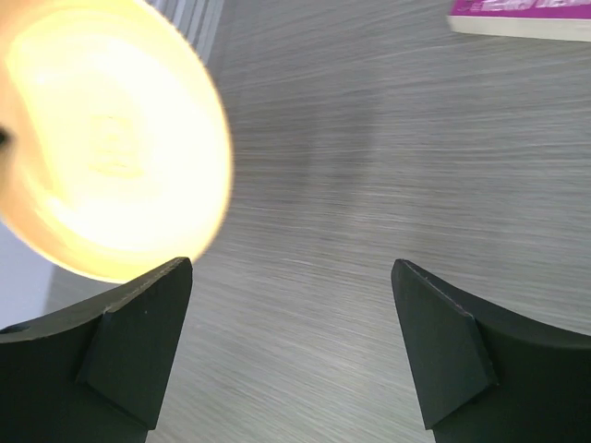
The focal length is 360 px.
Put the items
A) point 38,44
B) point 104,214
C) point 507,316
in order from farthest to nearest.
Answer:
point 104,214
point 38,44
point 507,316

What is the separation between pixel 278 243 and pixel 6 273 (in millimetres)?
616

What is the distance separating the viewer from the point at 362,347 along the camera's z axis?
31.9 centimetres

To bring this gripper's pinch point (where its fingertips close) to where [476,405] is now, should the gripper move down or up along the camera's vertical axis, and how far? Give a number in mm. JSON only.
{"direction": "down", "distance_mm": 23}

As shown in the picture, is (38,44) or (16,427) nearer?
(16,427)

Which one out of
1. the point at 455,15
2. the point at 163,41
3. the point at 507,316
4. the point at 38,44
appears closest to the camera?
the point at 507,316

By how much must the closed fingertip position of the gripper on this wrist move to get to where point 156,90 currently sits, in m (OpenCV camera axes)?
(-0.087, -0.101, 0.081)

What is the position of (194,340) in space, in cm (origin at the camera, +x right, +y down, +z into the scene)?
(-12.8, 14.9, 45.1)

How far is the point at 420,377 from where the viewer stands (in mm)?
115

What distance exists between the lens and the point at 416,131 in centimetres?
32.2

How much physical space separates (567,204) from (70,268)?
358mm

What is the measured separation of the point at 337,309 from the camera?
1.116 feet

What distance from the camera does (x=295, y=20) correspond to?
17.22 inches

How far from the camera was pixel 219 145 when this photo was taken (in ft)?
0.748

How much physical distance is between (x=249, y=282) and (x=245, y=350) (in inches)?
2.91

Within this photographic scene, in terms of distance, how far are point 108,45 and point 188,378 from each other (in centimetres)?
37.6

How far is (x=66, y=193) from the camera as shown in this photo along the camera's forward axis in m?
0.276

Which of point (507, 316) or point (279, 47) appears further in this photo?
point (279, 47)

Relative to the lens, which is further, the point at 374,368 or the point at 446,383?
the point at 374,368

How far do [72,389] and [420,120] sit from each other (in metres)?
0.319

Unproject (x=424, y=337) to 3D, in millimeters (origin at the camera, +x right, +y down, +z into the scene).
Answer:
(40, 36, 112)

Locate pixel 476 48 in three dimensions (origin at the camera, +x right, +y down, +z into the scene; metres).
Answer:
(0.152, -0.146, 0.302)

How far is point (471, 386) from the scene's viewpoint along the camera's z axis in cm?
8.2

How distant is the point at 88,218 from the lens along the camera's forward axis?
0.915ft

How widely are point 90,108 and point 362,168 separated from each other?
9.11 inches

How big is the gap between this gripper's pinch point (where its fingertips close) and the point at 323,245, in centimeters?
21.4

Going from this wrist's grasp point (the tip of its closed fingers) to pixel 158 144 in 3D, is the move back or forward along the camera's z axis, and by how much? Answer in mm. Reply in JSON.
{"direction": "forward", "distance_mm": 96}
